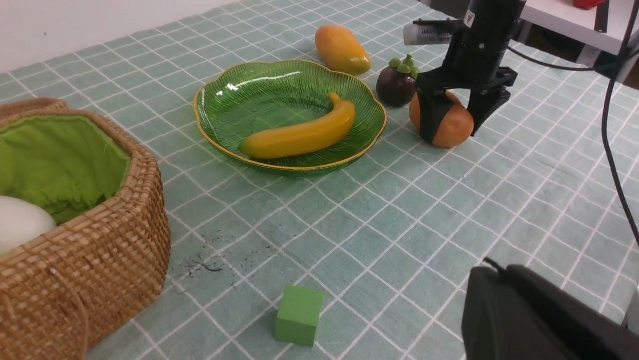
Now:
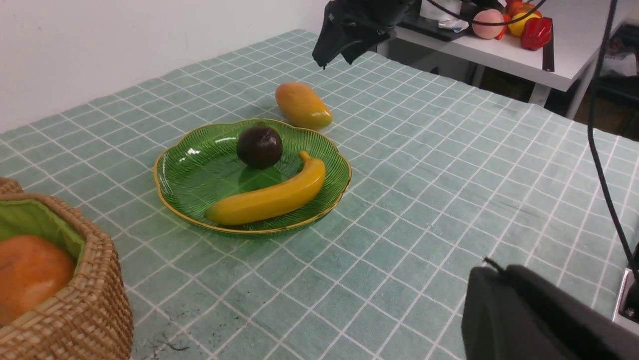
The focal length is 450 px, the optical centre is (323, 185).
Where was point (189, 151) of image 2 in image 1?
[227, 86]
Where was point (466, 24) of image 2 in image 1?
out of view
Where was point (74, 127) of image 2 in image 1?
[117, 58]
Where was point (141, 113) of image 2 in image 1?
[181, 48]
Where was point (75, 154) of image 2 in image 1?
[117, 84]
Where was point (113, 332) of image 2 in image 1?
[154, 246]
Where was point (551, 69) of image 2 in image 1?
[603, 30]
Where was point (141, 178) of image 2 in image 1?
[180, 111]
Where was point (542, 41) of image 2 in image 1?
[596, 0]
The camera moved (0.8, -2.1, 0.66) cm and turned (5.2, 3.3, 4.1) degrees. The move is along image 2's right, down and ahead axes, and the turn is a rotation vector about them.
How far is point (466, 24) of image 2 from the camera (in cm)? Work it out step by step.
Same point in image 1: out of view, so can't triangulate
Depth ≈ 125.6 cm
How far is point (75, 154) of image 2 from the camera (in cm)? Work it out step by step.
Same point in image 1: (117, 84)
Lens distortion: small
With the camera's turn undone = (117, 84) rotated by (-5.2, -3.3, -4.1) degrees = (83, 140)
Shift in y = 140 - 154 = -14 px
Pixels from centre = 140 - 185 = -45 px
Depth = (focal length · move down - pixels from centre · move ahead) / shift = (450 · (-2.1) - (-45) · 0.66) / (-14) = (-945 - (-29.7)) / (-14) = -915.3 / (-14) = 65.4 cm
